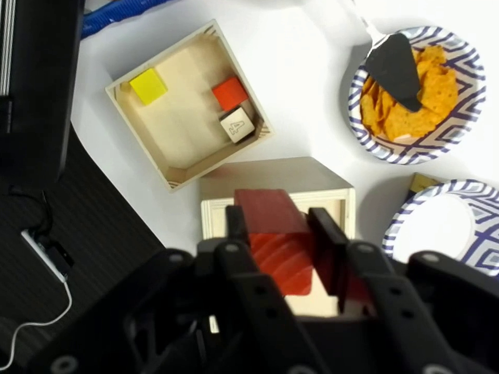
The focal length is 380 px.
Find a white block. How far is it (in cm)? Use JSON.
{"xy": [237, 123], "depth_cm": 43.1}
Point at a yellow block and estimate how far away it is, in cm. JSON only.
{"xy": [147, 84], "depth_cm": 42.1}
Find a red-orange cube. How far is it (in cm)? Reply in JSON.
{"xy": [230, 94], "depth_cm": 42.1}
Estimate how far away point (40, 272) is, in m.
1.408
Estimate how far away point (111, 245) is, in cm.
137.8
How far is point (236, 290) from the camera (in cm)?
9.6
